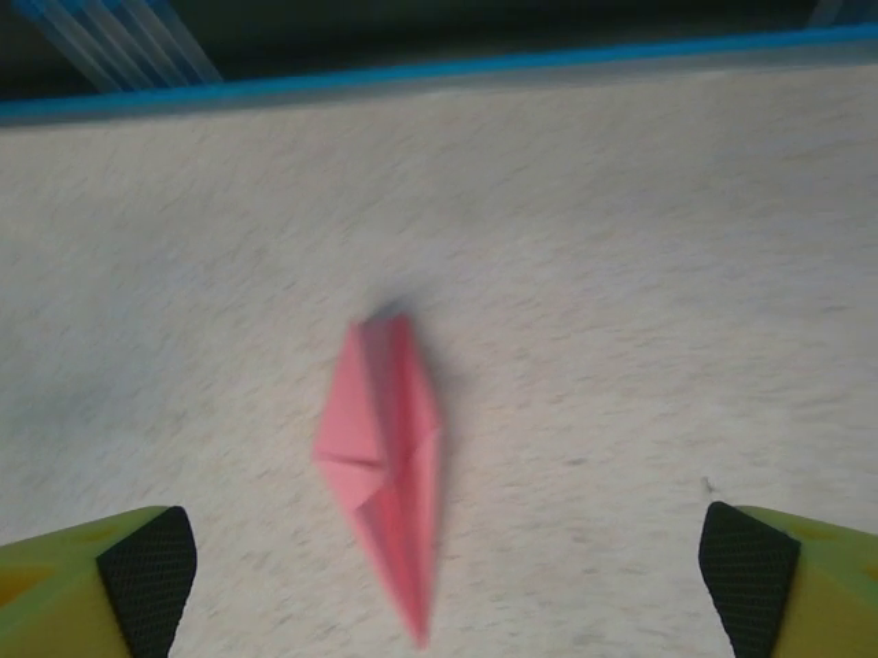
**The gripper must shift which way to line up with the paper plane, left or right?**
left

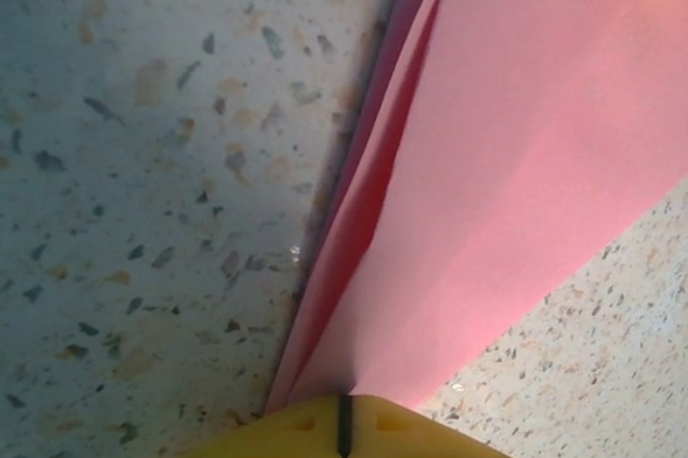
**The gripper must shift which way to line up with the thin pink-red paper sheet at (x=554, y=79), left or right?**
right

